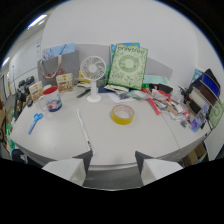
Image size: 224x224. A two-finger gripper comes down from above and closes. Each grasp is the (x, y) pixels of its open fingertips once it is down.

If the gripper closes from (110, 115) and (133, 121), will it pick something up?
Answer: Yes

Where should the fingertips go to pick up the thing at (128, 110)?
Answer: [[111, 113], [133, 117]]

